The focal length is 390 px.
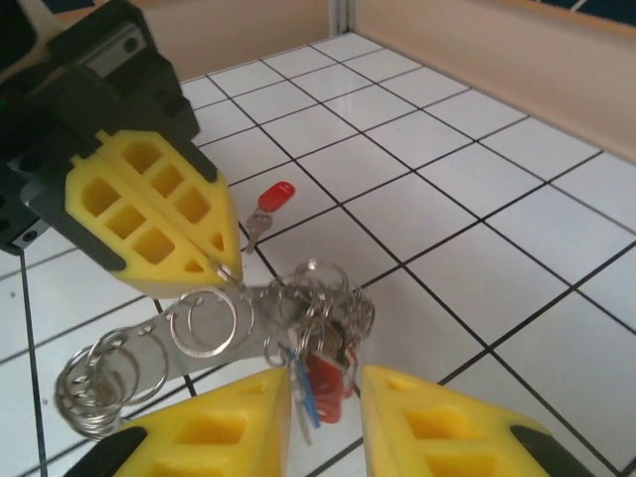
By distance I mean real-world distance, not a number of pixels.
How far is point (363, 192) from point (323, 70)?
318 millimetres

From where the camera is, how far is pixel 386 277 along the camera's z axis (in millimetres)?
343

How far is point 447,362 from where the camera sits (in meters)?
0.287

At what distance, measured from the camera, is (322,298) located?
16.0 cm

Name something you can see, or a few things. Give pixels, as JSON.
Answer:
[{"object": "keyring", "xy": [253, 313]}]

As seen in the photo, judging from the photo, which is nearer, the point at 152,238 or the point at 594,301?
the point at 152,238

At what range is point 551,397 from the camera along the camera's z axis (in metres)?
0.265

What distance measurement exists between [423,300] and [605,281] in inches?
6.08

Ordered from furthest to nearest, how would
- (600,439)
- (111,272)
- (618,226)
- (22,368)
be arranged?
(618,226)
(22,368)
(600,439)
(111,272)

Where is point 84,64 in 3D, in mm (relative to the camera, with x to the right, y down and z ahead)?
(-84, -64, 140)

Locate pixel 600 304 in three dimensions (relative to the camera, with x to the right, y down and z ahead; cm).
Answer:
(22.7, 5.0, 31.1)

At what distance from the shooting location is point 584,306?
0.311 metres

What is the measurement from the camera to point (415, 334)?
30.4 cm

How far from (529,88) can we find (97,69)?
555mm

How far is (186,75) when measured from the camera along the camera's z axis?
694 mm

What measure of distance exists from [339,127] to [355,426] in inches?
14.81

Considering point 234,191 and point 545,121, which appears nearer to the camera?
point 234,191

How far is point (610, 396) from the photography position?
26.3 cm
